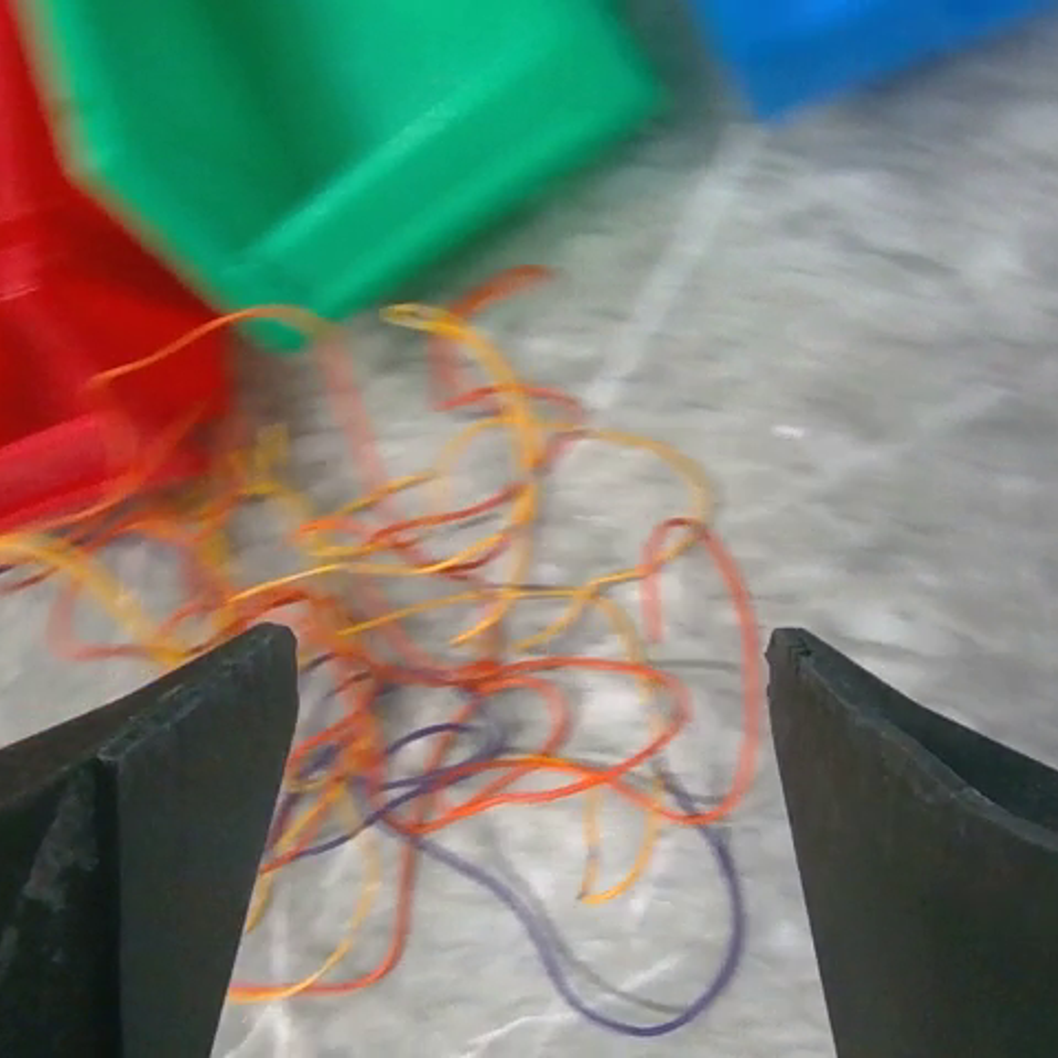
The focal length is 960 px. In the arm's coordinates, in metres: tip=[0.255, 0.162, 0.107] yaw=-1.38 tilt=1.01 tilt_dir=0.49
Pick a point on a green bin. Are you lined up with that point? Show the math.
Green bin: at (309, 137)
Where the gripper would land if lowered straight down: (712, 627)
Gap right in the picture ≈ -0.125 m
Gap up in the picture ≈ 0.149 m
Picture right, in the arm's axes = (cos(yaw), sin(yaw)) = (cos(-1.38), sin(-1.38)) = (0.190, -0.982)
Picture up, in the arm's axes = (-sin(yaw), cos(yaw)) = (0.982, 0.190)
Move = gap right * picture right + gap up * picture up = -0.125 * (0.190, -0.982) + 0.149 * (0.982, 0.190) = (0.123, 0.151) m
Goal = tip + move = (0.255, 0.162) + (0.123, 0.151) = (0.378, 0.313) m
Length of the move = sqrt(0.123^2 + 0.151^2) = 0.195 m
Lined up (within 0.02 m)? 0.195 >= 0.02, so no
